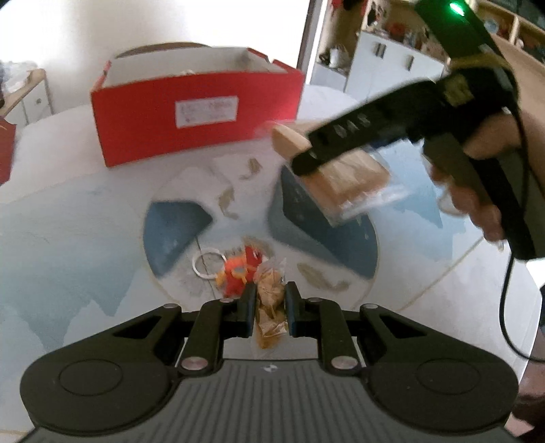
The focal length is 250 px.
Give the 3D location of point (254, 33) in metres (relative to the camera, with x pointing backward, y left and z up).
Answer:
(-0.975, 0.069, 0.937)

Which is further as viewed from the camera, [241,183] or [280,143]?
[241,183]

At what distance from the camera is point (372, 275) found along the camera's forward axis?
0.746 ft

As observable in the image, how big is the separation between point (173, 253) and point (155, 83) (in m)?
0.186

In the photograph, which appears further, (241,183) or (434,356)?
(241,183)

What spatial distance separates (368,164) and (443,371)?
19.7 centimetres

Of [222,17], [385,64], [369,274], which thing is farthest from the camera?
[385,64]

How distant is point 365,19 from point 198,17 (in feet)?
6.357

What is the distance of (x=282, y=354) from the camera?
169mm

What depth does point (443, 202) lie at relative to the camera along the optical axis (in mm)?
159

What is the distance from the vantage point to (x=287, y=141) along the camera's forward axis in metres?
0.220

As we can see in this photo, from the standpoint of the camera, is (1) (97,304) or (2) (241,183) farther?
(2) (241,183)

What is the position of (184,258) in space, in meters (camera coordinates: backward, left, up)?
(-0.213, 0.073, -0.027)

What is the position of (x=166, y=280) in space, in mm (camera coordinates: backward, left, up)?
(-195, 84, -45)

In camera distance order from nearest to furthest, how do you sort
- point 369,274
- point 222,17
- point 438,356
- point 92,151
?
point 438,356
point 369,274
point 92,151
point 222,17

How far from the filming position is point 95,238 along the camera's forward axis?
0.209 m

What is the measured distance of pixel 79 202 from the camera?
23.4 cm

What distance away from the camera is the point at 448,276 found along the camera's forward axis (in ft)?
0.780

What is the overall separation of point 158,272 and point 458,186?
24.1cm

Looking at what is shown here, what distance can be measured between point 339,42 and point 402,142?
9.267ft

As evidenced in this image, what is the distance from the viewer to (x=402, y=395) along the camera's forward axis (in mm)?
43

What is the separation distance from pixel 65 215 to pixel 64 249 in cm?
5.2

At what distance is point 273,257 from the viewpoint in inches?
8.97
